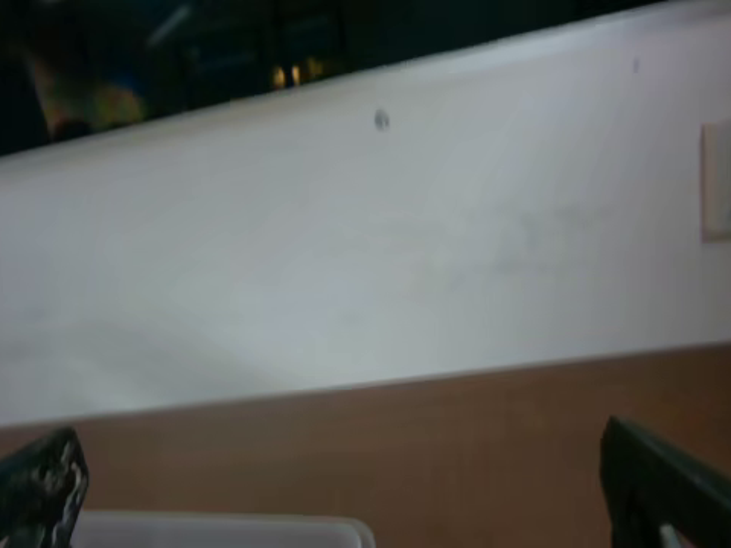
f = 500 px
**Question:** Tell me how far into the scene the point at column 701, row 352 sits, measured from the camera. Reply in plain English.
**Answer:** About 61.4 centimeters.

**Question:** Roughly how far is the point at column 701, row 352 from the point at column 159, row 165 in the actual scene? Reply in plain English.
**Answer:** I'd say 70.0 centimeters.

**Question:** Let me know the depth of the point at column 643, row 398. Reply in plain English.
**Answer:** The point at column 643, row 398 sits about 54.5 centimeters away.

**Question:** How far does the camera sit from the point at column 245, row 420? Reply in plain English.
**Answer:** 63.1 centimeters, roughly.

